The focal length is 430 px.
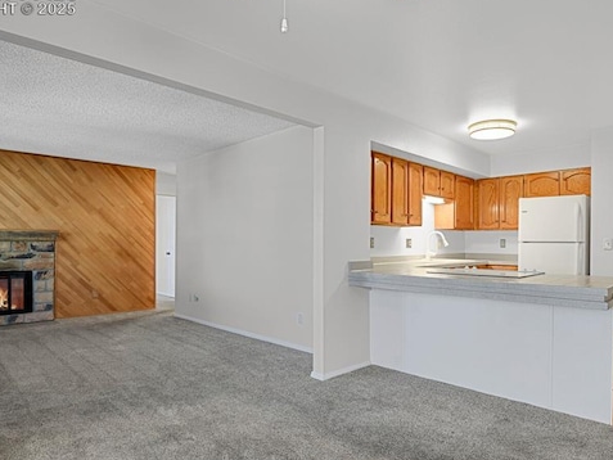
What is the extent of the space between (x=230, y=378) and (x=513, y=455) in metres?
2.33

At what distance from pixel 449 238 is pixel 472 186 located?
858mm

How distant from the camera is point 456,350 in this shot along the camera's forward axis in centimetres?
346

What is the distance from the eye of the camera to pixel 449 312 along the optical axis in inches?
139

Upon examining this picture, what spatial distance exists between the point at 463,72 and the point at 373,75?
68cm

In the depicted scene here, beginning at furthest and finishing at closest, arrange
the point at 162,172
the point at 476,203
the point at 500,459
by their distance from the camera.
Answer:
1. the point at 162,172
2. the point at 476,203
3. the point at 500,459

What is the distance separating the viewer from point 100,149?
625 centimetres

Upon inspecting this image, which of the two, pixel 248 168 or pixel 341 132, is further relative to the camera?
pixel 248 168

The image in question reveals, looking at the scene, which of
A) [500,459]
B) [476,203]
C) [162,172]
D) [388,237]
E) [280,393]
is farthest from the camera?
[162,172]

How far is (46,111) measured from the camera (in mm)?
4488

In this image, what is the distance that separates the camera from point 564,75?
3.24m

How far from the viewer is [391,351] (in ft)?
13.0

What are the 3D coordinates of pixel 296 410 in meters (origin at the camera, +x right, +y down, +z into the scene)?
(-0.07, 1.28, 2.99)

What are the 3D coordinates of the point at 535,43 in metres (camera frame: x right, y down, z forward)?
(1.50, -1.22, 2.75)

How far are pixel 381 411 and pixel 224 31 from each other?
8.94ft

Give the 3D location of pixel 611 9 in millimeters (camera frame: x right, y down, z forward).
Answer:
(1706, -1232, 2338)

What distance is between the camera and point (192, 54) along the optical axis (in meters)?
2.86

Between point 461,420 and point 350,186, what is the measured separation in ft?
7.03

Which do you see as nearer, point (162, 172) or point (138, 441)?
point (138, 441)

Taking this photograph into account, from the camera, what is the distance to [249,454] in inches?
93.4

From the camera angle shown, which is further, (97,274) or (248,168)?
(97,274)

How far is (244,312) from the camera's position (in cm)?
558

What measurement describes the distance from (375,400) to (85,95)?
12.0 feet
